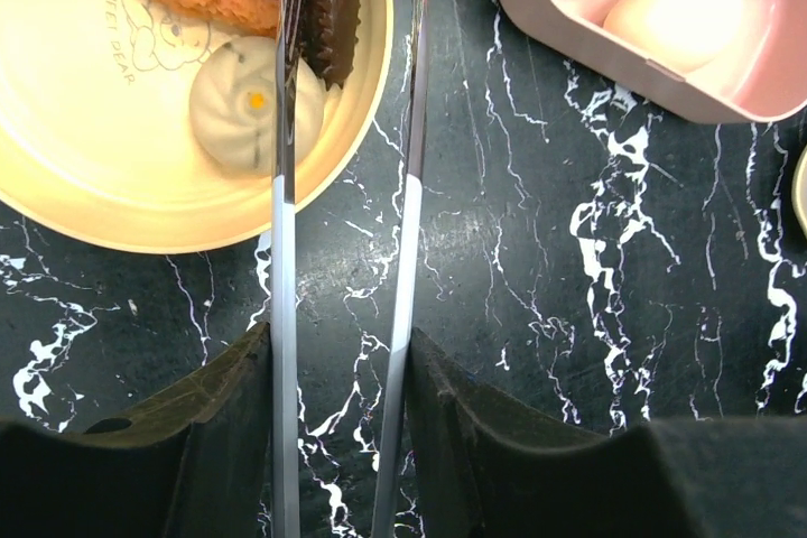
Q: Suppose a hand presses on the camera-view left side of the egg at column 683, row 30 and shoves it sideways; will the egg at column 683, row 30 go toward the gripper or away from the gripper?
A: Away from the gripper.
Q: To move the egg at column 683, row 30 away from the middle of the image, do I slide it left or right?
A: Right.
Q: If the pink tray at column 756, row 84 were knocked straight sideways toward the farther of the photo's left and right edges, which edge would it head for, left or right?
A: Left.
